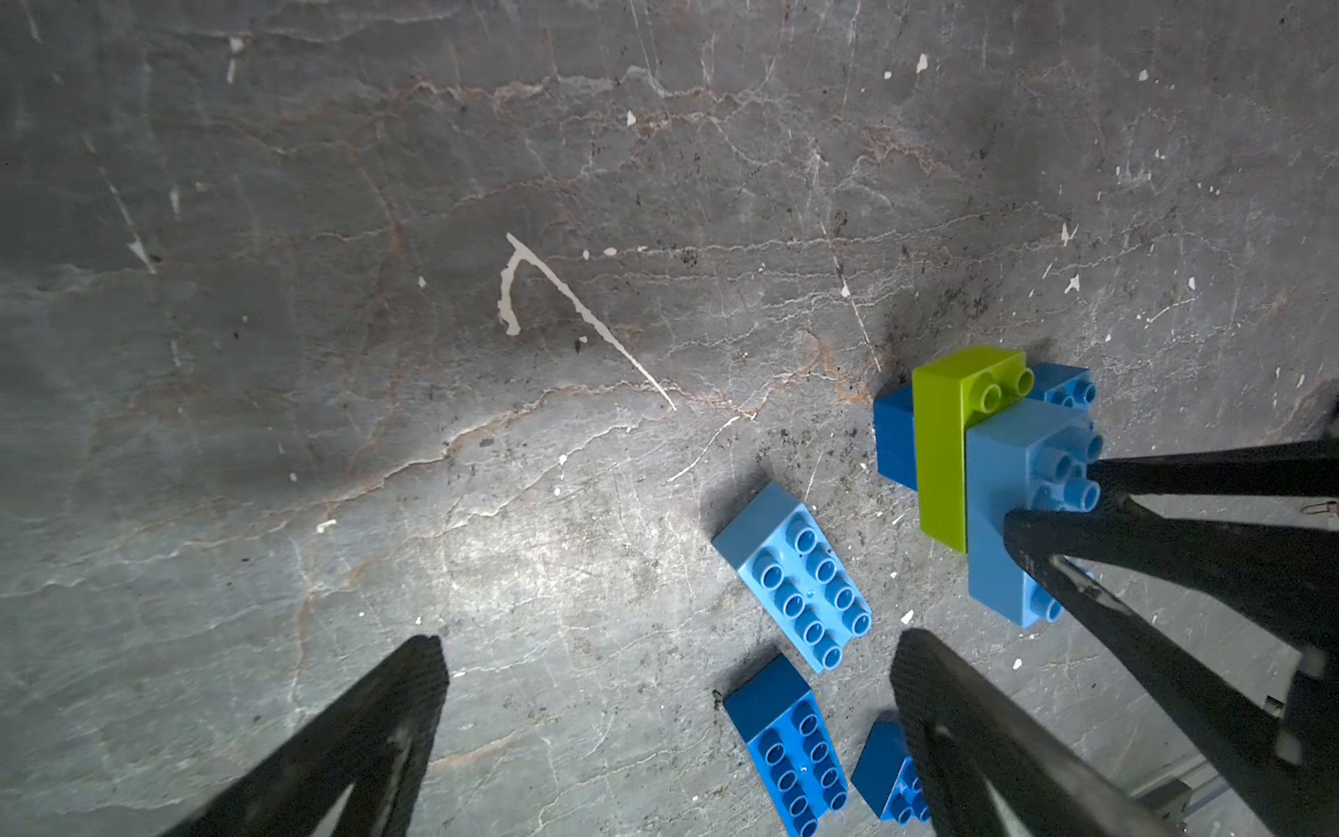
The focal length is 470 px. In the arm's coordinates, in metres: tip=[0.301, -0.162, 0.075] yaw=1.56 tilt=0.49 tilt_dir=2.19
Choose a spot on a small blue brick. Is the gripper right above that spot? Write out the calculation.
Small blue brick: at (774, 707)
Where the gripper would land: (590, 531)
Offset right in the picture ~ 0.066 m
Offset up in the picture ~ -0.074 m
Picture right, in the arm's axes = (cos(yaw), sin(yaw)) = (cos(1.56), sin(1.56)) = (0.011, 1.000)
Picture up, in the arm's axes = (-sin(yaw), cos(yaw)) = (-1.000, 0.011)
Move = offset right * picture right + offset up * picture up = 0.066 * (0.011, 1.000) + (-0.074) * (-1.000, 0.011) = (0.075, 0.065) m
Goal = tip + move = (0.301, -0.162) + (0.075, 0.065) = (0.376, -0.097) m
Length of the move = sqrt(0.075**2 + 0.065**2) = 0.099 m
Lined up (within 0.02 m)? 0.099 >= 0.02, so no
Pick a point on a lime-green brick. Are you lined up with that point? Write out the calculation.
Lime-green brick: at (978, 381)
Where the gripper would land: (590, 531)
Offset right in the picture ~ 0.120 m
Offset up in the picture ~ 0.043 m
Picture right, in the arm's axes = (cos(yaw), sin(yaw)) = (cos(1.56), sin(1.56)) = (0.011, 1.000)
Picture up, in the arm's axes = (-sin(yaw), cos(yaw)) = (-1.000, 0.011)
Move = offset right * picture right + offset up * picture up = 0.120 * (0.011, 1.000) + 0.043 * (-1.000, 0.011) = (-0.042, 0.120) m
Goal = tip + move = (0.301, -0.162) + (-0.042, 0.120) = (0.259, -0.042) m
Length of the move = sqrt((-0.042)**2 + 0.120**2) = 0.127 m
Lined up (within 0.02 m)? 0.127 >= 0.02, so no
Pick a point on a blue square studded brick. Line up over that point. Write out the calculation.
Blue square studded brick: at (774, 547)
Where the gripper would land: (590, 531)
Offset right in the picture ~ 0.058 m
Offset up in the picture ~ -0.008 m
Picture right, in the arm's axes = (cos(yaw), sin(yaw)) = (cos(1.56), sin(1.56)) = (0.011, 1.000)
Picture up, in the arm's axes = (-sin(yaw), cos(yaw)) = (-1.000, 0.011)
Move = offset right * picture right + offset up * picture up = 0.058 * (0.011, 1.000) + (-0.008) * (-1.000, 0.011) = (0.009, 0.058) m
Goal = tip + move = (0.301, -0.162) + (0.009, 0.058) = (0.310, -0.104) m
Length of the move = sqrt(0.009**2 + 0.058**2) = 0.059 m
Already lined up (within 0.02 m)? 0.059 >= 0.02, so no
